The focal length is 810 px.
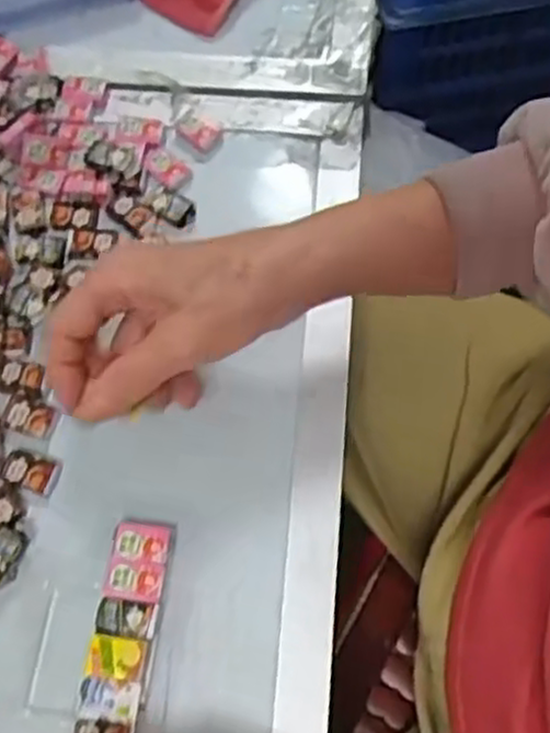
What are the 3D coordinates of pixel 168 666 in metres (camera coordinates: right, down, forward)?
(-0.047, 0.133, 0.372)

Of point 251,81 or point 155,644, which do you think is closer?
point 155,644

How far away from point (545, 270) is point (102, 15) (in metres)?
0.331

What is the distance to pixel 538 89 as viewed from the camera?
92.3 centimetres

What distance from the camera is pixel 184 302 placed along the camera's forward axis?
33.8 centimetres

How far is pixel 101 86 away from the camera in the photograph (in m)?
0.484

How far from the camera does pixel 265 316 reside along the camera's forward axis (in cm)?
34.5

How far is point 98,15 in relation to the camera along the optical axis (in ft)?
1.658

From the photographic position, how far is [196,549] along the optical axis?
39.4 cm

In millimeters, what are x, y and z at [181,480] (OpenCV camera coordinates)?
(-46, 56, 408)

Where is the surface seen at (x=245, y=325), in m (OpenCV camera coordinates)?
(-0.012, -0.018, 0.344)

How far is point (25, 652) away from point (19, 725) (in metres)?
0.030

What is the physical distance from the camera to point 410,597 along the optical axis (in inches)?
20.95

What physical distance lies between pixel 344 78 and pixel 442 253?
0.605 feet

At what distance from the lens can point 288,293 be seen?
1.125 feet

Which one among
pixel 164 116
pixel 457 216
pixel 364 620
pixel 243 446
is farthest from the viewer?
pixel 364 620

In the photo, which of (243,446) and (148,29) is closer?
(243,446)

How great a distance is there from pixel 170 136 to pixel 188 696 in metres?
0.301

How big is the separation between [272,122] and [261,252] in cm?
17.2

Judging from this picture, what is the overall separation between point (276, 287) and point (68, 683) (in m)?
0.200

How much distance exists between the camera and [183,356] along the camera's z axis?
34.5 cm

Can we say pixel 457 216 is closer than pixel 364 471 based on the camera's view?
Yes

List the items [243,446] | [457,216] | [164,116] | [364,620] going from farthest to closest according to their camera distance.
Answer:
[364,620] > [164,116] > [243,446] > [457,216]
